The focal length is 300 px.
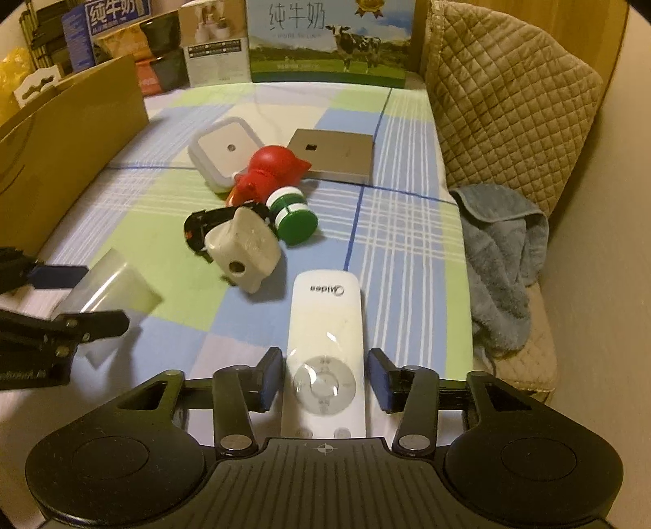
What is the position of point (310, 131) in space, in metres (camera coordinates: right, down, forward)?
(-0.017, -0.171, 0.318)

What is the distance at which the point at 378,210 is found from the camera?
0.254 metres

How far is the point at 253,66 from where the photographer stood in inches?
16.98

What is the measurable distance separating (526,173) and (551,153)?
8.3 cm

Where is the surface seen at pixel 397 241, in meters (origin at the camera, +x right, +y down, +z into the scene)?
(0.057, -0.032, 0.233)

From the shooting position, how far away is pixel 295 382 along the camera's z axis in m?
0.133

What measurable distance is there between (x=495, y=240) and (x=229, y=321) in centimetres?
55.9

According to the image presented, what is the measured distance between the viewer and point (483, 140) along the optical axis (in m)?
0.539

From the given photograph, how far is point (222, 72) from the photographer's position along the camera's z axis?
0.444 metres

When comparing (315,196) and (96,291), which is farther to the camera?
(315,196)

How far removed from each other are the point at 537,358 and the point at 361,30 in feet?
2.252

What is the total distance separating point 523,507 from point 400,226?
9.01 inches

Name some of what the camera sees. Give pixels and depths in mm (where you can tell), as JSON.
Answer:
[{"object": "black toy car", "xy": [204, 226]}, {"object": "blue-grey towel", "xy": [505, 261], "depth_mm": 535}, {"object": "white square container", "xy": [226, 153], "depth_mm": 248}, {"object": "white Midea remote", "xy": [326, 350], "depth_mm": 141}, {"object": "quilted cushion", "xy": [505, 94], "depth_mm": 452}, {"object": "flat grey box", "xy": [338, 155], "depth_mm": 288}]

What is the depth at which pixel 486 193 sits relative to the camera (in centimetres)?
58.9

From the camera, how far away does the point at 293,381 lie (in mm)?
133

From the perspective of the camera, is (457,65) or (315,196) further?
(457,65)

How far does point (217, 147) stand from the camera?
0.803 feet

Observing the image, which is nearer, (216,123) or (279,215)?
(279,215)
